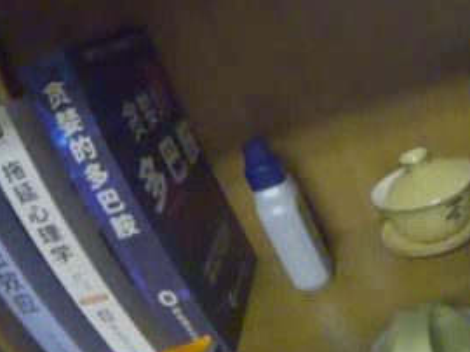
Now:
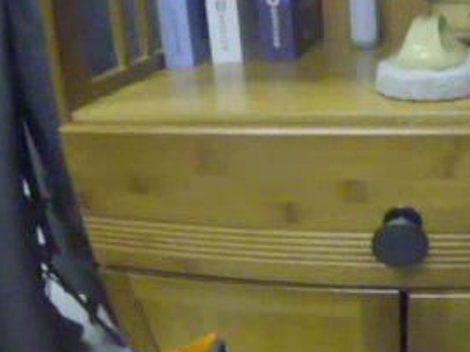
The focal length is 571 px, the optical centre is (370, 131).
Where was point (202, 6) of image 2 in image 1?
[83, 320]
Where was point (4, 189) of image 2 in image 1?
out of view
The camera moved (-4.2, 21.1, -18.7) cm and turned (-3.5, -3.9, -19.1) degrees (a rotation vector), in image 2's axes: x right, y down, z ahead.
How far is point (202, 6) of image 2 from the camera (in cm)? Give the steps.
Same point in image 1: (83, 320)
Lens distortion: too large to triangulate
Estimated depth ≈ 57.0 cm
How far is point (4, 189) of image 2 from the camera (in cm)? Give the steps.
Same point in image 1: out of view, so can't triangulate
Estimated depth ≈ 73.6 cm
